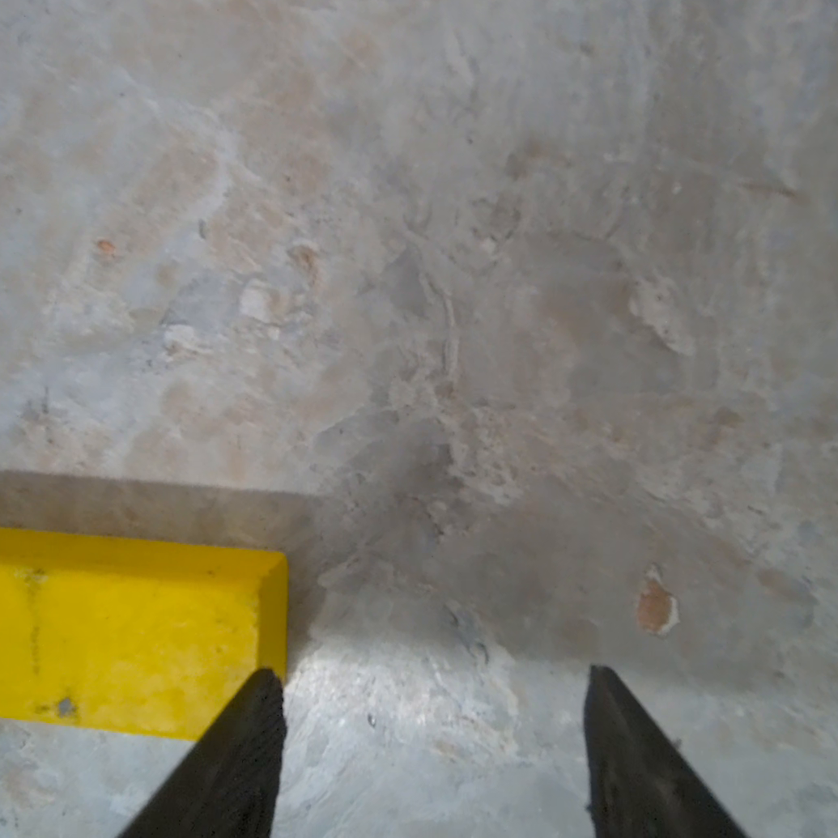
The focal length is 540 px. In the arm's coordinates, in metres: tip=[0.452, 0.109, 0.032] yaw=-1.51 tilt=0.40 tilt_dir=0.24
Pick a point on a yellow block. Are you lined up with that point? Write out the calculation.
Yellow block: at (78, 630)
Going straight down, the gripper lands at: (433, 642)
Offset right in the picture: about -0.065 m
Offset up in the picture: about 0.007 m
Picture right, in the arm's axes = (cos(yaw), sin(yaw)) = (cos(-1.51), sin(-1.51)) = (0.061, -0.998)
Picture up, in the arm's axes = (-sin(yaw), cos(yaw)) = (0.998, 0.061)
Move = offset right * picture right + offset up * picture up = -0.065 * (0.061, -0.998) + 0.007 * (0.998, 0.061) = (0.003, 0.065) m
Target = tip + move = (0.452, 0.109) + (0.003, 0.065) = (0.455, 0.174) m
Length of the move = sqrt(0.003^2 + 0.065^2) = 0.065 m
Lined up (within 0.02 m)? 0.065 >= 0.02, so no
